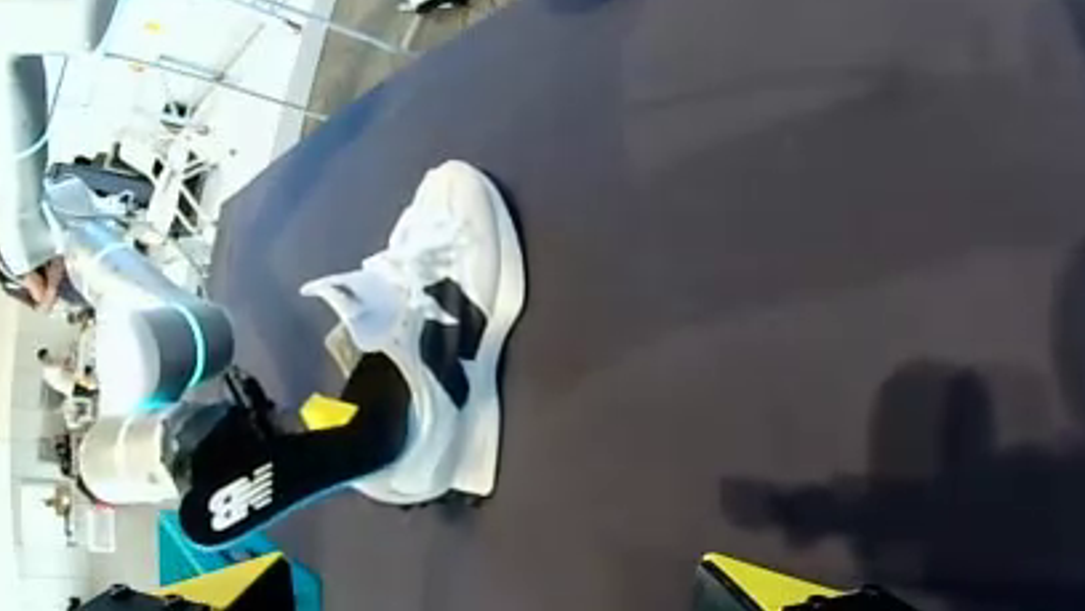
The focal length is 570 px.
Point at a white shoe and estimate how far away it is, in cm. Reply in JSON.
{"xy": [433, 300], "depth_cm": 42.6}
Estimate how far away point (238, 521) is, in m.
0.308
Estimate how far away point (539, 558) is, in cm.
40.8
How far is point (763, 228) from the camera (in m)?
0.316
